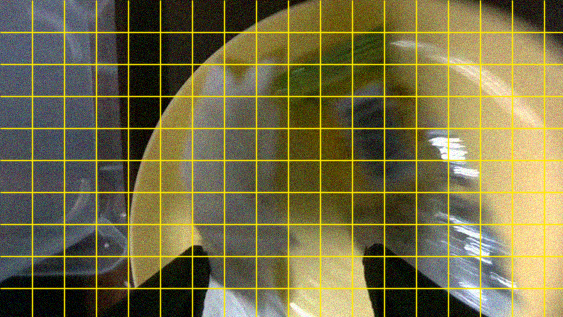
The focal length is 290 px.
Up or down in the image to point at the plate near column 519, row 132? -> up
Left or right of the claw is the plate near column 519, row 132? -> right
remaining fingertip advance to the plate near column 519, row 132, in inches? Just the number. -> 1.2
